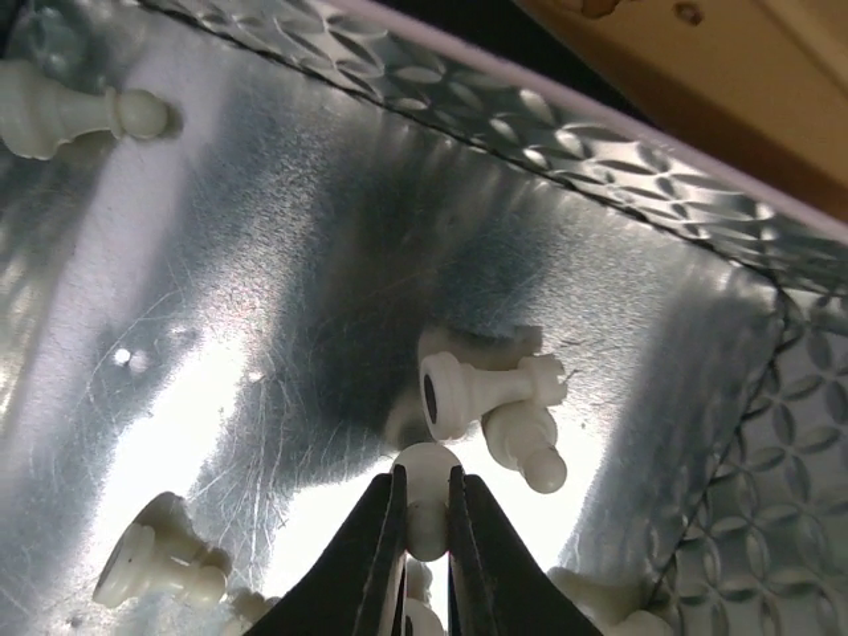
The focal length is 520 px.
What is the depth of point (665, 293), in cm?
11.6
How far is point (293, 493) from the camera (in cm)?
11.6
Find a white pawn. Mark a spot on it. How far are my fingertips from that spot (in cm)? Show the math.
Where the fingertips would meet: at (429, 500), depth ≈ 9.6 cm
White pawn: at (146, 563), depth ≈ 10.4 cm
Forward = object depth - fingertip depth = 10.4 - 9.6 = 0.8 cm
Right of the fingertips ≈ -5.7 cm
Down from the fingertips ≈ 1.6 cm
Straight-line distance = sqrt(forward^2 + right^2 + down^2) = sqrt(0.8^2 + (-5.7)^2 + 1.6^2) = 6.0 cm
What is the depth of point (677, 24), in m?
0.081
